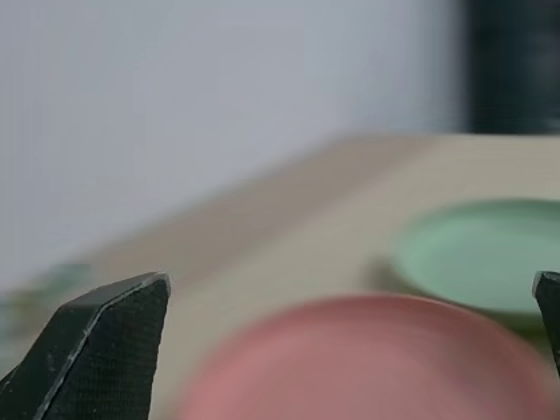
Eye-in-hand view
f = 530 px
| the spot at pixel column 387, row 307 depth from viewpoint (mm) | 363 |
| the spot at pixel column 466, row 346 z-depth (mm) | 314 |
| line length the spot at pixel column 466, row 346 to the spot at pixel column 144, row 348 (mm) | 271 |
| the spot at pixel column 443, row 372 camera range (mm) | 303 |
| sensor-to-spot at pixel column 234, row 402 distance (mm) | 310 |
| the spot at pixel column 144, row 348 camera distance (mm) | 89 |
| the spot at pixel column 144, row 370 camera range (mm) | 88 |
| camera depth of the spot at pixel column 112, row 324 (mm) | 77 |
